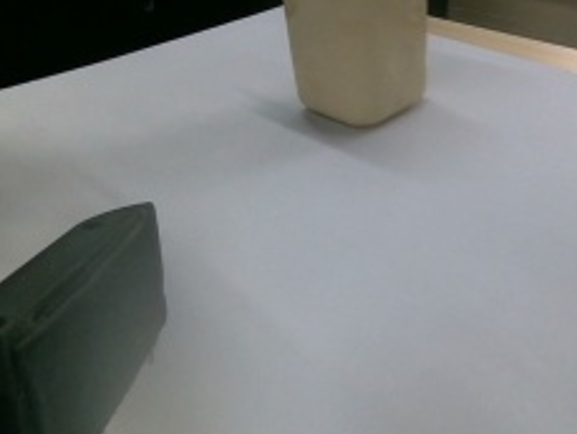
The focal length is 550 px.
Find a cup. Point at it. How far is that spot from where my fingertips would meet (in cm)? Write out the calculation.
Where the fingertips would meet: pixel (407, 220), depth ≈ 11.2 cm
Cup: pixel (356, 1), depth ≈ 34.6 cm
Ahead = object depth - fingertip depth = 34.6 - 11.2 = 23.4 cm
Right of the fingertips ≈ -1.3 cm
Down from the fingertips ≈ -12.4 cm
Total distance = sqrt(ahead^2 + right^2 + down^2) = sqrt(23.4^2 + (-1.3)^2 + (-12.4)^2) = 26.5 cm
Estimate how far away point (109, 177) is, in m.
0.375
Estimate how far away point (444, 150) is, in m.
0.371
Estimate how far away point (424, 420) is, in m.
0.206
